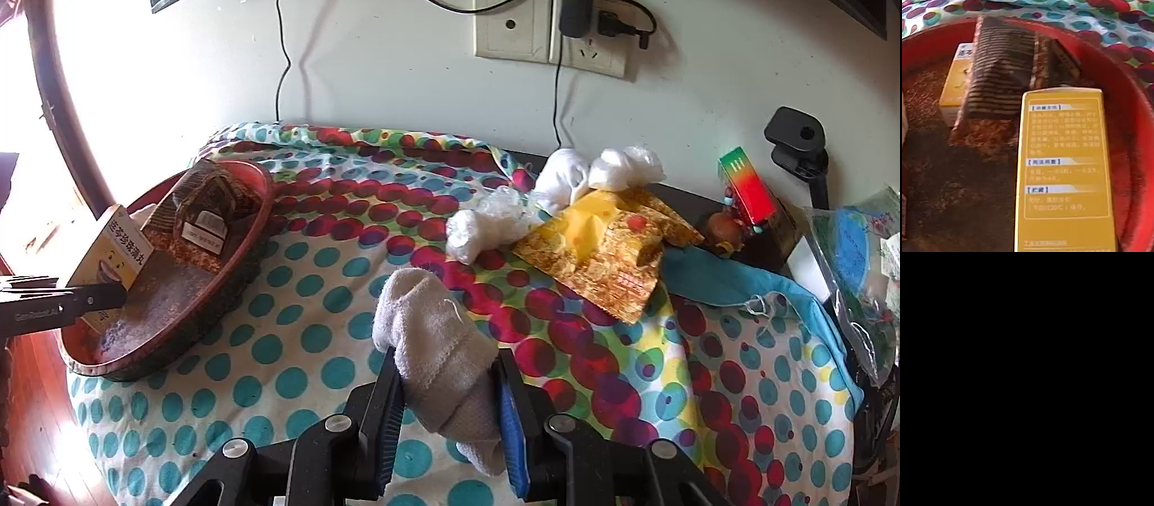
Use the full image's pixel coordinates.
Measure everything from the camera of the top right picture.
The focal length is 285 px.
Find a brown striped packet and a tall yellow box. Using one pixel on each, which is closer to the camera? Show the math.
Brown striped packet: at (1000, 77), depth ≈ 18.6 cm
Tall yellow box: at (1065, 206), depth ≈ 8.5 cm
Depths: 8.5 < 18.6
Closer to the camera: tall yellow box
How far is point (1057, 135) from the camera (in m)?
0.10
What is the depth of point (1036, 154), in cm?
9.3
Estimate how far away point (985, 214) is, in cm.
20.4
